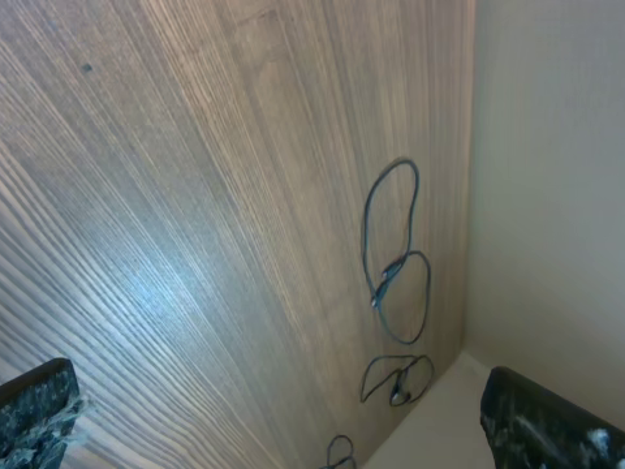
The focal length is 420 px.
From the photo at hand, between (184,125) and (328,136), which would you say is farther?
(328,136)

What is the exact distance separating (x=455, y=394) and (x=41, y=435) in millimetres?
1088

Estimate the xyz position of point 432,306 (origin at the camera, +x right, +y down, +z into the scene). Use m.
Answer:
(0.227, 0.137, 0.818)

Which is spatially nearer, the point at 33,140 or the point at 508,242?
the point at 33,140

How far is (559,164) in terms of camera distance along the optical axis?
22.71 inches

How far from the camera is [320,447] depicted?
2.460 ft

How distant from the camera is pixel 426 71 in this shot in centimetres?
50.3

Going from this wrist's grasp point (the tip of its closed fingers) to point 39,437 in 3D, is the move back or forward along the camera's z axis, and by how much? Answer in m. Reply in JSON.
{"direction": "back", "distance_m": 0.017}

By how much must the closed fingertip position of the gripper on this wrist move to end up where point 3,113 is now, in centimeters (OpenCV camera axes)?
(-17.9, -10.7, 14.6)

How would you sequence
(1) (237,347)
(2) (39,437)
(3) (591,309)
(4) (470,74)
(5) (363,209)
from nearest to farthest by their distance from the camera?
1. (2) (39,437)
2. (1) (237,347)
3. (5) (363,209)
4. (4) (470,74)
5. (3) (591,309)

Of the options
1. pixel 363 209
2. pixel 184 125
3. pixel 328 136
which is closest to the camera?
pixel 184 125

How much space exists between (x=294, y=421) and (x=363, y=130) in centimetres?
44.2

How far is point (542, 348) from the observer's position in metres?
0.85

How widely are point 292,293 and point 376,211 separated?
155mm

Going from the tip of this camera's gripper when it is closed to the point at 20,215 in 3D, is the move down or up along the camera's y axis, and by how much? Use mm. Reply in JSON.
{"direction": "up", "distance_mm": 47}

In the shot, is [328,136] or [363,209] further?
[363,209]

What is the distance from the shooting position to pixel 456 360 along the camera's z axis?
1063 millimetres

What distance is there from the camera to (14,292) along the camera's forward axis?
28.6 centimetres

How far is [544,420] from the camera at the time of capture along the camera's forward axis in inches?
3.02

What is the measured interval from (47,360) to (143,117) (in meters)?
0.21

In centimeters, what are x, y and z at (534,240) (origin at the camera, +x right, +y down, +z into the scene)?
(35.1, 0.9, 69.0)

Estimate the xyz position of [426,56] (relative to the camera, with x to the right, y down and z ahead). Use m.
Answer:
(0.130, -0.204, 0.492)

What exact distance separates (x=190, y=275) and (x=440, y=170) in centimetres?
39.9

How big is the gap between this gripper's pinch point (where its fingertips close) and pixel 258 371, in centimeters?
45.6

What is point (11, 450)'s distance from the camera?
0.07 meters

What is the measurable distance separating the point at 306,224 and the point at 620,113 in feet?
1.21

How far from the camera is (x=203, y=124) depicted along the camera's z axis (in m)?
0.34
